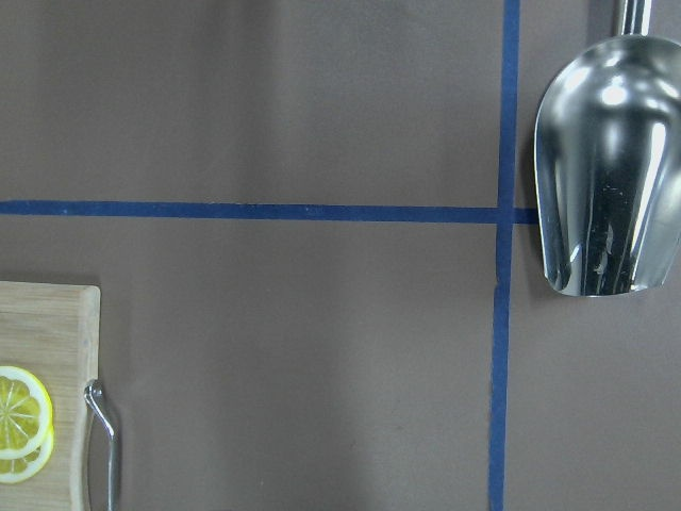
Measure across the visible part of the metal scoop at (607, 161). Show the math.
True span ≈ 14.2 cm
Edge pixels: (607, 39), (607, 294)
Span in pixels = 294 − 39 = 255 px
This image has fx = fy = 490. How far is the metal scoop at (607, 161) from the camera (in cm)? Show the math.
Depth = focal length × true span ÷ span in pixels = 490 × 14.2 ÷ 255 = 27.3 cm
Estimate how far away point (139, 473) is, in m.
0.326
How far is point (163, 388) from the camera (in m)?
0.324
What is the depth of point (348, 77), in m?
0.312
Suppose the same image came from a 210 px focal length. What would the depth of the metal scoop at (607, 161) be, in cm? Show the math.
Depth = focal length × true span ÷ span in pixels = 210 × 14.2 ÷ 255 = 11.7 cm
